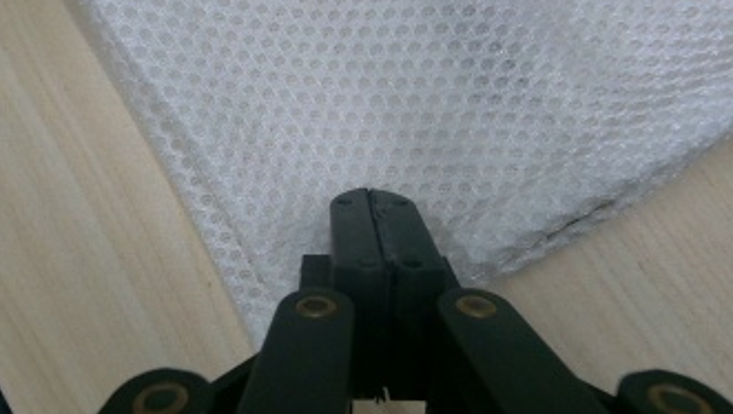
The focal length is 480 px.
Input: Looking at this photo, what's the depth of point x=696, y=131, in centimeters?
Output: 11.0
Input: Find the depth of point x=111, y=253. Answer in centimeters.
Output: 11.9
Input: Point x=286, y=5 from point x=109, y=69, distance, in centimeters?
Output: 5.0
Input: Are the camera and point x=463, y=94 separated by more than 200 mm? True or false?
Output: false
